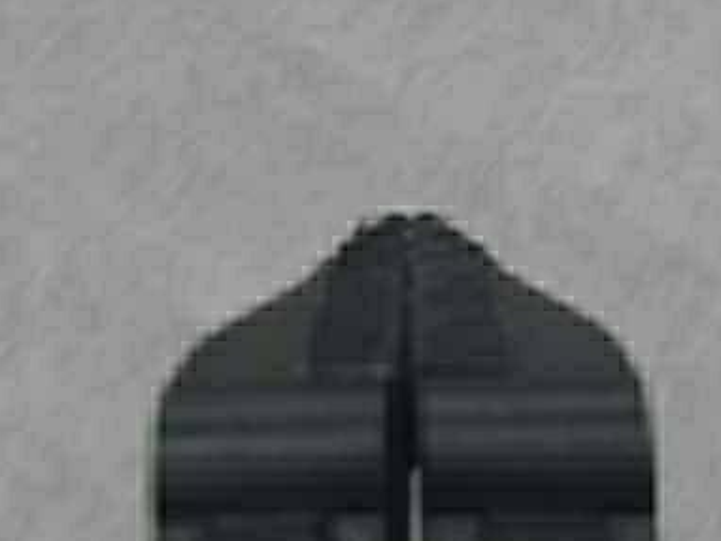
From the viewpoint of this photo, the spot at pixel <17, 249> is 0.627 m away.
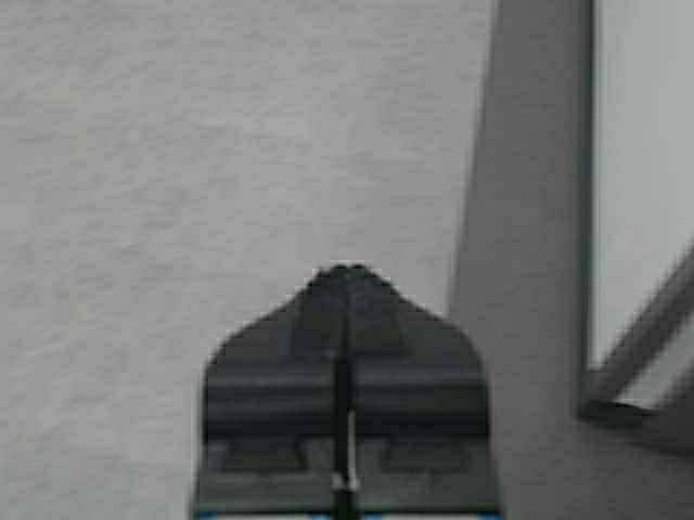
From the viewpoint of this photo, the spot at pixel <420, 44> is 1.390 m away.
